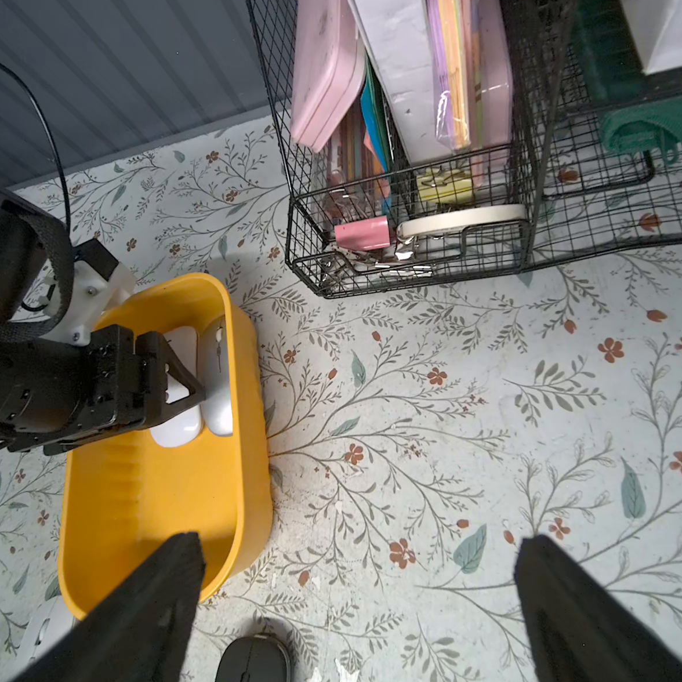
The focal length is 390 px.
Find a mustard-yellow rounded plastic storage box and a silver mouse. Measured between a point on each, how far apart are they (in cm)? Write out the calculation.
Mustard-yellow rounded plastic storage box: pixel (145, 492), depth: about 36.0 cm
Silver mouse: pixel (211, 340), depth: about 37.4 cm
Offset across the image: about 14.2 cm
Depth offset = 37.4 - 36.0 = 1.4 cm
Straight-line distance = sqrt(offset across the image^2 + depth offset^2) = sqrt(14.2^2 + 1.4^2) = 14.3 cm
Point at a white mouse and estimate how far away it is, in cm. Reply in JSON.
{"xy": [180, 430], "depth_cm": 36.2}
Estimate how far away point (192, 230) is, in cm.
48.2
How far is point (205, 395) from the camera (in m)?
0.347
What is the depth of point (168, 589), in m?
0.080
